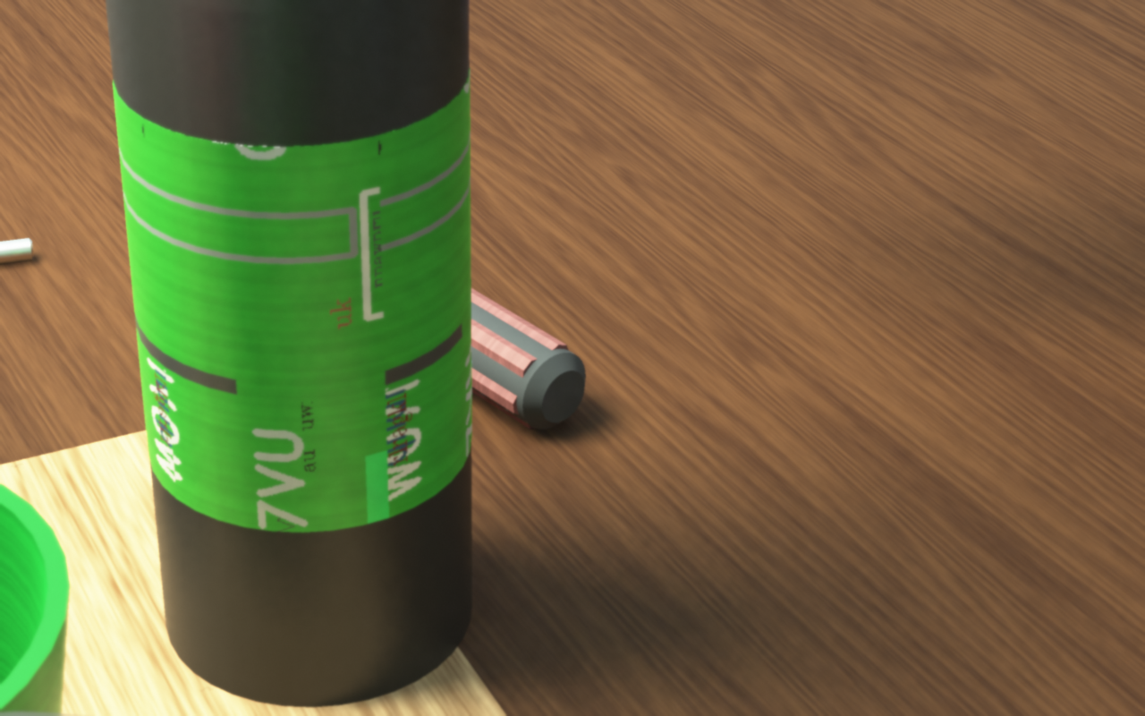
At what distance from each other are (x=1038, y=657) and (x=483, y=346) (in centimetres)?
14.0

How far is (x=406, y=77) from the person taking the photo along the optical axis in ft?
1.17

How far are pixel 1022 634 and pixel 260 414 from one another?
0.16 meters

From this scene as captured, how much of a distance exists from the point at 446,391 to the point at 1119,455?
17.3 centimetres

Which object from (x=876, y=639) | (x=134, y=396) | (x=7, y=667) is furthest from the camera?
(x=134, y=396)

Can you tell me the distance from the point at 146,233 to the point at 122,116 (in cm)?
2.0

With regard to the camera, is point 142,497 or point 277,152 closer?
point 277,152

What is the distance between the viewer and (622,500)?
0.47 meters

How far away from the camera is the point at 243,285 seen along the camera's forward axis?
0.37 meters

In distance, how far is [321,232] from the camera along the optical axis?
1.189 ft

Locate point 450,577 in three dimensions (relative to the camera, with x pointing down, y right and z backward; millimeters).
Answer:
(41, -23, -418)

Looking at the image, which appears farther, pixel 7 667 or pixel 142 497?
pixel 142 497

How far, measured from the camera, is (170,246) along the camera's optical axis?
0.37 meters

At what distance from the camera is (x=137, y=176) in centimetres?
37.0

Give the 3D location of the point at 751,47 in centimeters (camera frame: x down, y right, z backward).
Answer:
(-9.4, 5.5, -67.9)

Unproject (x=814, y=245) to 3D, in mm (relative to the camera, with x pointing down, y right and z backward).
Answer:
(-29, 62, -572)

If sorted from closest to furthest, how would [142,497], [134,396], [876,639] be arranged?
[876,639]
[142,497]
[134,396]

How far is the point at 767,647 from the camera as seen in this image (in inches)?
17.02

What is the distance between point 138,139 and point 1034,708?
0.639 ft

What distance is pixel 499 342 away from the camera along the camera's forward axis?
19.35 inches

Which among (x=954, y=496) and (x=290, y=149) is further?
(x=954, y=496)

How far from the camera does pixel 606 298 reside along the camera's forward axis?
1.794 feet

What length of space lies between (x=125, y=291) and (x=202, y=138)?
0.20 meters
